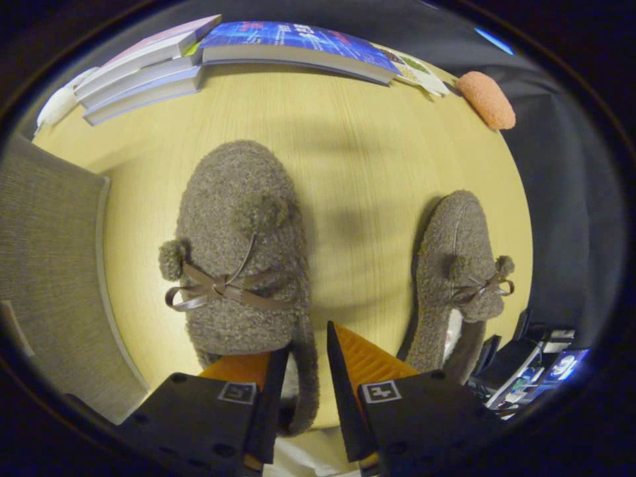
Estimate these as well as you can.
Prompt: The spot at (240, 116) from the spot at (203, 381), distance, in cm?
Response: 22.7cm

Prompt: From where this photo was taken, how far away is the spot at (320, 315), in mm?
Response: 163mm

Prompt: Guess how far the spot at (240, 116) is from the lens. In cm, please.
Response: 16.7cm

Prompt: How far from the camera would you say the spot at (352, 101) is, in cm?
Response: 20.8cm

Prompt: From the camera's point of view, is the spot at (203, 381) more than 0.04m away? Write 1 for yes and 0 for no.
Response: 1

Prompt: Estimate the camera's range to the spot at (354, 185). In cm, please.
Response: 18.6cm

